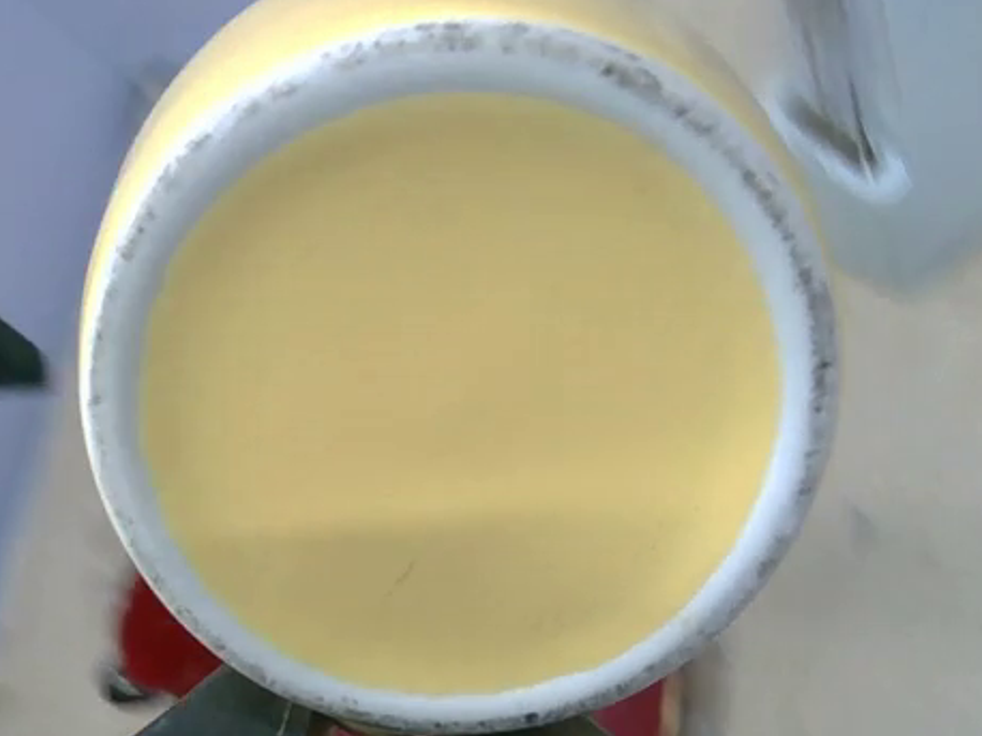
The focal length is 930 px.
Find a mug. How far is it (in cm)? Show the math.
Location: (459, 335)
Edges: (80, 344), (832, 344)
Size in the image = 832 - 80 = 752 px
True size ≈ 5.8 cm
Distance from the camera = focal length × true size / size in the image = 930 × 5.8 / 752 = 7.2 cm
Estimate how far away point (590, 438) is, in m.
0.075
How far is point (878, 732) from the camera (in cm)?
35.7
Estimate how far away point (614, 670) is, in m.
0.080
